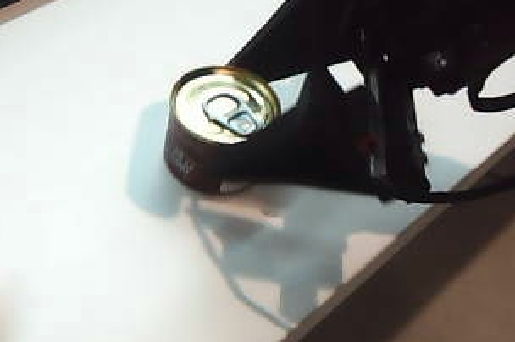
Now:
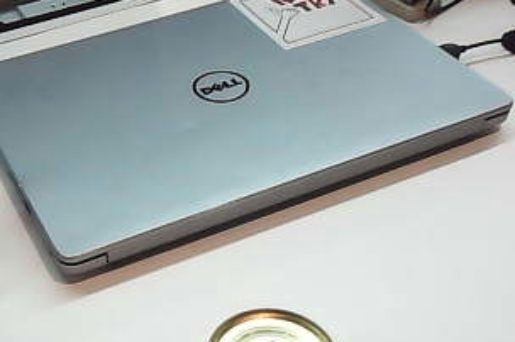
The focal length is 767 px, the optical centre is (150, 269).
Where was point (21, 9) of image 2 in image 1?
out of view
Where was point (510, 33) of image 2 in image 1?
out of view
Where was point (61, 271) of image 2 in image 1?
out of view
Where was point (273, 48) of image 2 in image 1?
out of view
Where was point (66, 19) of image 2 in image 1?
out of view
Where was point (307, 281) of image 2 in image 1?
out of view
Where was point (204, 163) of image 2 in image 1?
out of view
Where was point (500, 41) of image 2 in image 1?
out of view
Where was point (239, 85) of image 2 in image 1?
out of view
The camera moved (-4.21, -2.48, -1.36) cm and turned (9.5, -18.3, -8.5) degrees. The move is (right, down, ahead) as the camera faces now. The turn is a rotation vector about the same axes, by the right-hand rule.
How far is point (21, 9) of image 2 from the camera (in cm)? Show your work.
Same point in image 1: out of view, so can't triangulate
Depth by eye ≈ 68.9 cm
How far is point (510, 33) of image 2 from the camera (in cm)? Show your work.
Same point in image 1: out of view, so can't triangulate
Depth by eye ≈ 60.7 cm
